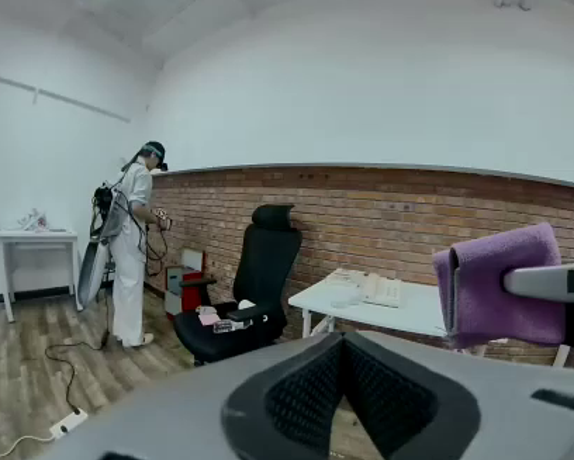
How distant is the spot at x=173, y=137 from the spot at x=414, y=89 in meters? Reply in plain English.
Approximately 2.308m.
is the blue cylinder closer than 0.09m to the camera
I don't see the blue cylinder anywhere in the frame.
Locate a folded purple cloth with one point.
x=494, y=282
